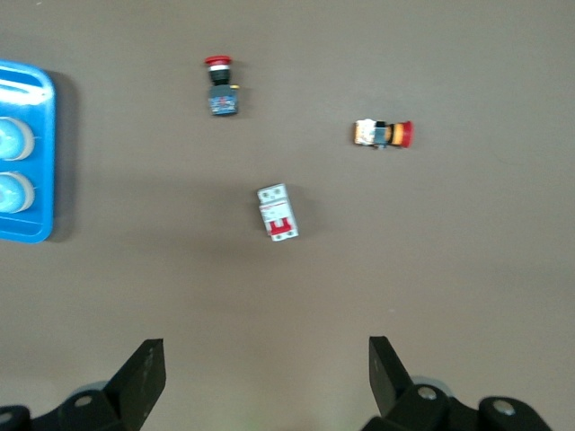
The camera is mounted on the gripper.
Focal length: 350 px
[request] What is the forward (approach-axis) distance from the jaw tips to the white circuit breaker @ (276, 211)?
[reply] 317 mm
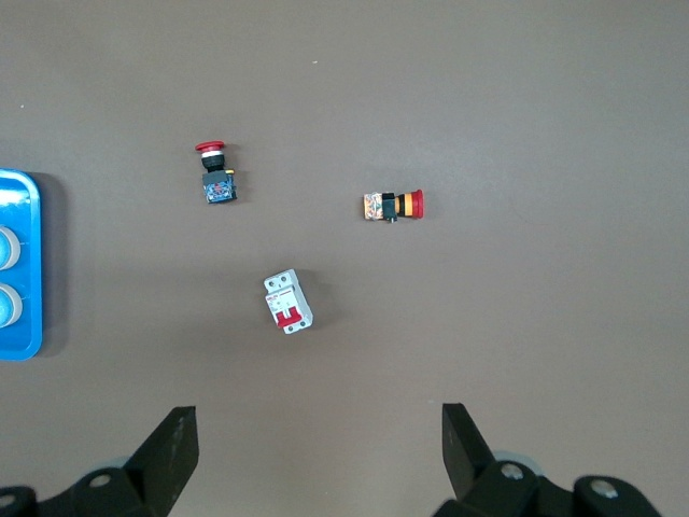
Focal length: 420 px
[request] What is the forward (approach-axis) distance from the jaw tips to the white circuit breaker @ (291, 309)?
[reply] 353 mm
